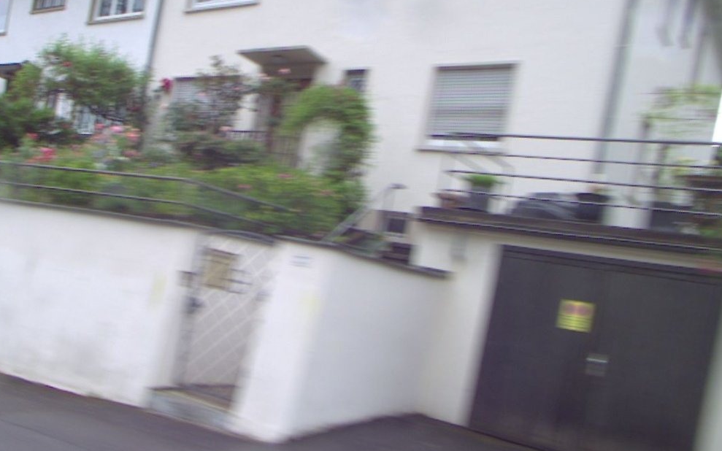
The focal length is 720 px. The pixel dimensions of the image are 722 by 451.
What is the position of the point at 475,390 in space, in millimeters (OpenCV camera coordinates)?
(1303, 1850, 8534)

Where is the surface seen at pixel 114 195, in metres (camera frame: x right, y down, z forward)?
(-2.90, -0.35, 8.21)

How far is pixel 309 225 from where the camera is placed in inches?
369

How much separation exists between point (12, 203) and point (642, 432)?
7.55m

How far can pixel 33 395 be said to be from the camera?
22.9 feet

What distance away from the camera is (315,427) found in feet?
22.3

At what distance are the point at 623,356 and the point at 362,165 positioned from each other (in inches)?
201

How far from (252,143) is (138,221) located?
5.47 meters

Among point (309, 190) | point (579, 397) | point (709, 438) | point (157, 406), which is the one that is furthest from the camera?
point (309, 190)

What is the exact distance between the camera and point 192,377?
768 cm

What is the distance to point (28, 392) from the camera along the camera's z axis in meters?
7.10

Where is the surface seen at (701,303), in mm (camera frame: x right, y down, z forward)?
(3302, 768, 7727)

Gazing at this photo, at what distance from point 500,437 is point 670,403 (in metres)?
1.72

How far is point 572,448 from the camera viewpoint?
7949 mm

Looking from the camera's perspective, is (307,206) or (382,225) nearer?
(307,206)

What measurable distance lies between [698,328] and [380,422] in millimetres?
3254

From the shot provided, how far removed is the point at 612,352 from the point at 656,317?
53cm

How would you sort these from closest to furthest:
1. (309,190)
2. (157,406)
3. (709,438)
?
(157,406)
(709,438)
(309,190)

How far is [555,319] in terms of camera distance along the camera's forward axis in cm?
830

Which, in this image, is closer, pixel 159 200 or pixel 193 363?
pixel 193 363

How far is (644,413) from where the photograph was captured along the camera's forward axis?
7.75m

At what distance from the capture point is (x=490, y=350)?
8558mm

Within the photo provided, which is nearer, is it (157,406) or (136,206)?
(157,406)
